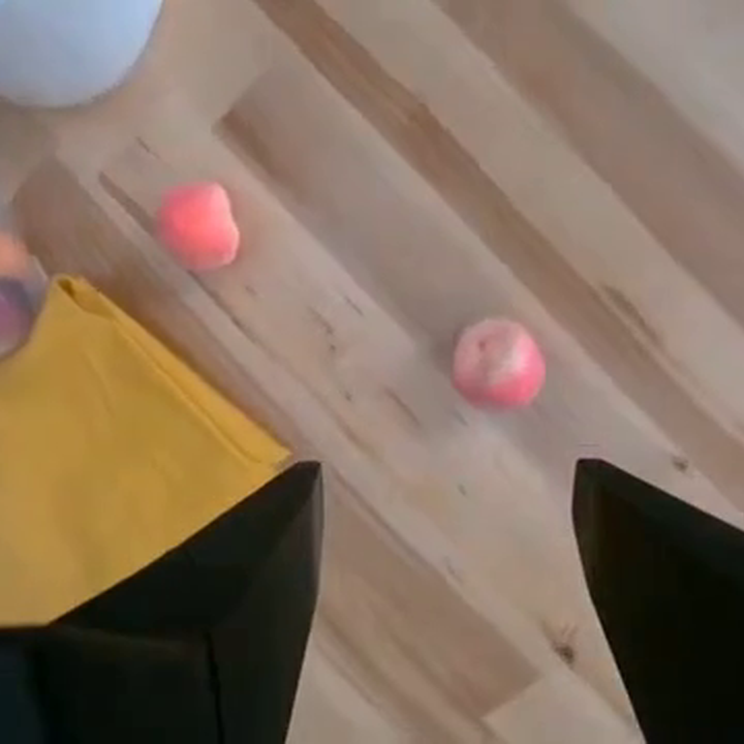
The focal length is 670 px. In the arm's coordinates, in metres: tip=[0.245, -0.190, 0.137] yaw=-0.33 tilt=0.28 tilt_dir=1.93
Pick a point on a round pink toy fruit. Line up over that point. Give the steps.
Round pink toy fruit: pixel (497, 352)
Spot straight below the gripper: (491, 380)
Error right in the image ≈ 0.002 m
Error up in the image ≈ 0.009 m
Image right, in the arm's axes = (cos(yaw), sin(yaw)) = (cos(-0.33), sin(-0.33)) = (0.946, -0.324)
Image up, in the arm's axes = (-sin(yaw), cos(yaw)) = (0.324, 0.946)
Move = error right × image right + error up × image up = 0.002 × (0.946, -0.324) + 0.009 × (0.324, 0.946) = (0.005, 0.008) m
Target = tip + move = (0.245, -0.190) + (0.005, 0.008) = (0.250, -0.182) m
Distance to move = √(0.005² + 0.008²) = 0.009 m
Lined up to begin with (within 0.02 m)? 0.009 < 0.02, so yes
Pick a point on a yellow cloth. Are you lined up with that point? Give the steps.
Yellow cloth: pixel (94, 455)
Spot straight below the gripper: (491, 380)
Error right in the image ≈ -0.161 m
Error up in the image ≈ -0.038 m
Image right, in the arm's axes = (cos(yaw), sin(yaw)) = (cos(-0.33), sin(-0.33)) = (0.946, -0.324)
Image up, in the arm's axes = (-sin(yaw), cos(yaw)) = (0.324, 0.946)
Move = error right × image right + error up × image up = -0.161 × (0.946, -0.324) + (-0.038) × (0.324, 0.946) = (-0.165, 0.016) m
Target = tip + move = (0.245, -0.190) + (-0.165, 0.016) = (0.080, -0.174) m
Distance to move = √((-0.165)² + 0.016²) = 0.166 m
Lined up (within 0.02 m)? 0.166 ≥ 0.02, so no
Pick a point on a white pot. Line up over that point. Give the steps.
White pot: pixel (42, 52)
Spot straight below the gripper: (491, 380)
Error right in the image ≈ -0.143 m
Error up in the image ≈ 0.105 m
Image right, in the arm's axes = (cos(yaw), sin(yaw)) = (cos(-0.33), sin(-0.33)) = (0.946, -0.324)
Image up, in the arm's axes = (-sin(yaw), cos(yaw)) = (0.324, 0.946)
Move = error right × image right + error up × image up = -0.143 × (0.946, -0.324) + 0.105 × (0.324, 0.946) = (-0.101, 0.146) m
Target = tip + move = (0.245, -0.190) + (-0.101, 0.146) = (0.144, -0.044) m
Distance to move = √((-0.101)² + 0.146²) = 0.178 m
Lined up to begin with (within 0.02 m)? 0.178 ≥ 0.02, so no
